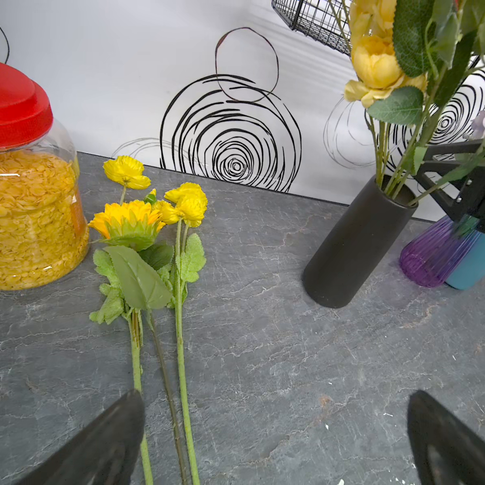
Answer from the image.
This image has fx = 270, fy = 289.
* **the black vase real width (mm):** 79
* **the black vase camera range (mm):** 380
